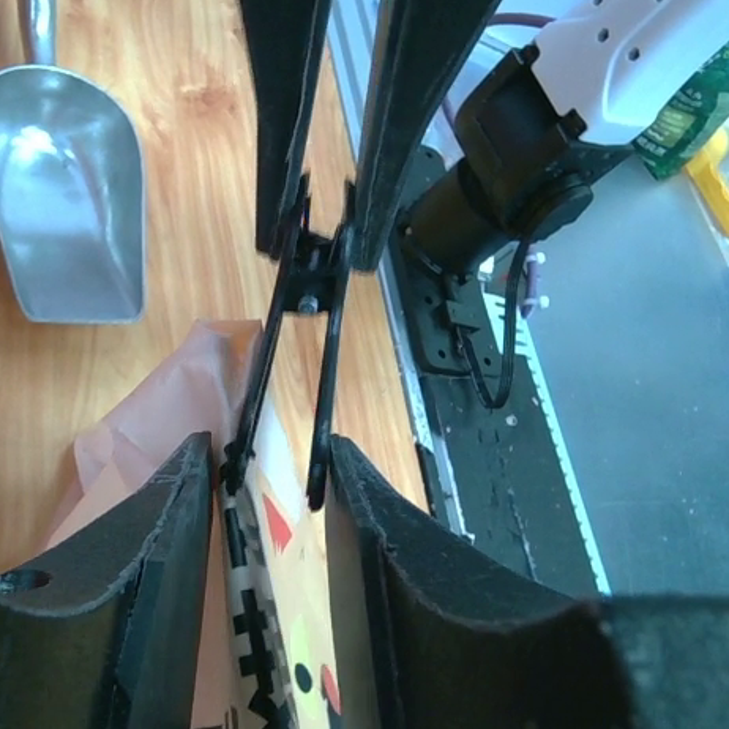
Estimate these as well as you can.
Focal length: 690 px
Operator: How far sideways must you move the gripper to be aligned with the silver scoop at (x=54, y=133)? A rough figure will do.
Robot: Looks like 11 centimetres to the left.
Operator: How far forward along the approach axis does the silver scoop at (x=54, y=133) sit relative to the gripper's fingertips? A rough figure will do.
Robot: Roughly 23 centimetres ahead of the tips.
